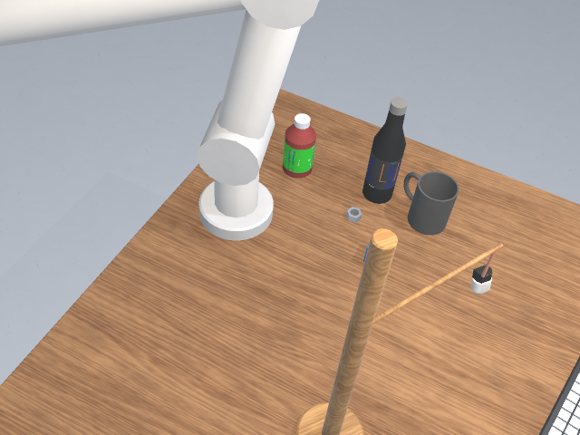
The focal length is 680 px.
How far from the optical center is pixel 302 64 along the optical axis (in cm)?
287.7

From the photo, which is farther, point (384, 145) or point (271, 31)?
point (384, 145)

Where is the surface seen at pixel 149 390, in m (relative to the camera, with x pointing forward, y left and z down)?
(1.046, 0.216, 0.266)

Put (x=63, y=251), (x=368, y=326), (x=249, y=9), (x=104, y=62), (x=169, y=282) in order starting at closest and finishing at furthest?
(x=368, y=326), (x=249, y=9), (x=169, y=282), (x=63, y=251), (x=104, y=62)

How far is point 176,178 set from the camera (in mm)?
2396

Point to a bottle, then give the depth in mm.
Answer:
(299, 148), 1300 mm

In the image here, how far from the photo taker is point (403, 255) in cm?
125.3

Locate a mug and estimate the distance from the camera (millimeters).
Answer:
[427, 208], 1239 millimeters

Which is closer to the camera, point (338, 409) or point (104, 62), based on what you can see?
point (338, 409)

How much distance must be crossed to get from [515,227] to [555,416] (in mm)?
396

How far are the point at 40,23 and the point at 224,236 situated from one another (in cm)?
47.5

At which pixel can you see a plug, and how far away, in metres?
[481,281], 0.828 metres

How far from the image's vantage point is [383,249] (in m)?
0.649

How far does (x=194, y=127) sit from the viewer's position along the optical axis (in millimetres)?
2577

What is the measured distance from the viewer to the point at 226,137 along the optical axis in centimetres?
107.4

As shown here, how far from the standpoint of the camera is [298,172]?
1.351 meters

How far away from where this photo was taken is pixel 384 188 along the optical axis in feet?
4.268

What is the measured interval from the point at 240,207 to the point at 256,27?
1.251 ft

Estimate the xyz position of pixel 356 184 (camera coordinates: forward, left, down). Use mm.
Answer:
(1363, -134, -67)

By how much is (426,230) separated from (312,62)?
1.763 meters
